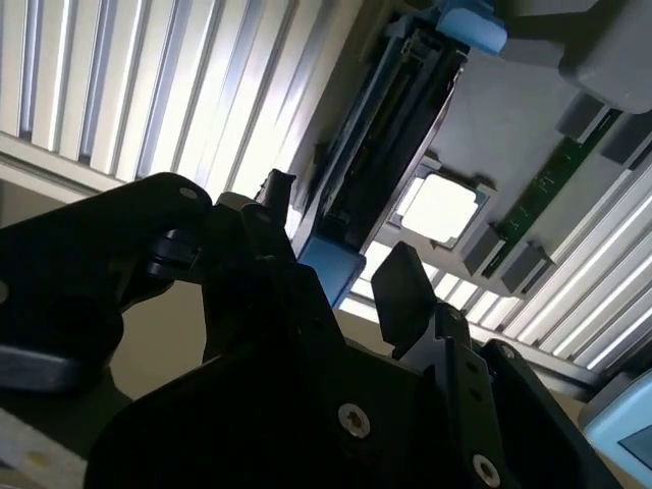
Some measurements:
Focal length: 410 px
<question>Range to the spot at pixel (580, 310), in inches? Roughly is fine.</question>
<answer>13 in</answer>
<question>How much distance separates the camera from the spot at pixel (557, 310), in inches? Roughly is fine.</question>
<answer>13 in</answer>
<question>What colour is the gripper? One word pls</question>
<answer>Black</answer>
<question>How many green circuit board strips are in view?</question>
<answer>There is one green circuit board strip.</answer>
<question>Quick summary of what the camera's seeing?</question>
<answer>A robot gripper is over a ribbed work surface with a grey fixture holding a shiny square chip and a thin green circuit board, next to a dark slotted part with blue ends.</answer>
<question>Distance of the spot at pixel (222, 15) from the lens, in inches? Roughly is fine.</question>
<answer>9 in</answer>
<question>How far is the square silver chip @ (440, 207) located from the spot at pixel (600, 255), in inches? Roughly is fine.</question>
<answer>6 in</answer>
